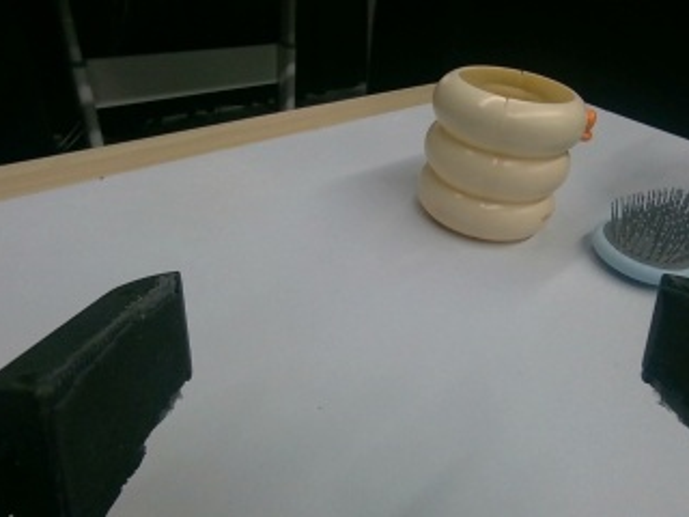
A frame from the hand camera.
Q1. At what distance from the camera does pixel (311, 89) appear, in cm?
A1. 235.6 cm

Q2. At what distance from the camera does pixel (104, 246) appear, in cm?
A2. 29.0 cm

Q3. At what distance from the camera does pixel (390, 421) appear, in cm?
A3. 20.7 cm

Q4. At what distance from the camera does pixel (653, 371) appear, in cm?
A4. 8.1 cm

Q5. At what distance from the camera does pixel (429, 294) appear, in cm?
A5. 27.9 cm

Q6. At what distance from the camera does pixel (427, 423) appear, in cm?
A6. 20.8 cm

